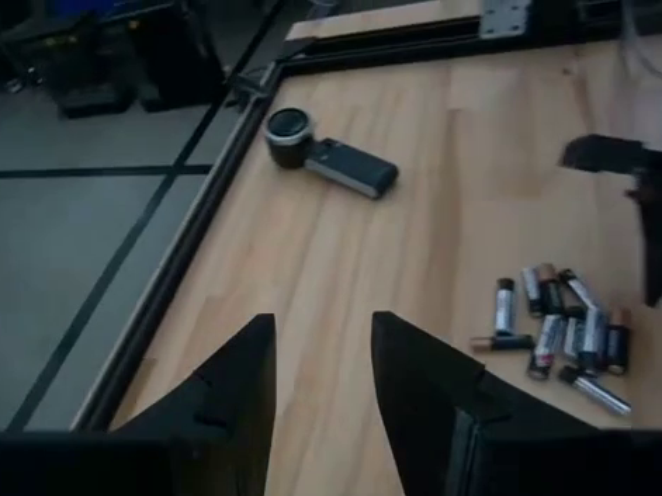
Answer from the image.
Tapping the black-and-copper Duracell battery seen at column 619, row 322 on its left edge sends it which way, away from the centre or toward the centre of the image?
(A) away from the centre (B) toward the centre
(A)
Where would the black-and-copper Duracell battery seen at column 619, row 322 land, top or bottom, once the image is given a quarter-turn counterclockwise?
(A) bottom (B) top
(B)
Splitting the image down the middle and listing items per half, on which half's list, right or left, does the small dark-ended battery seen at column 519, row 342 appear?
(A) right (B) left
(A)
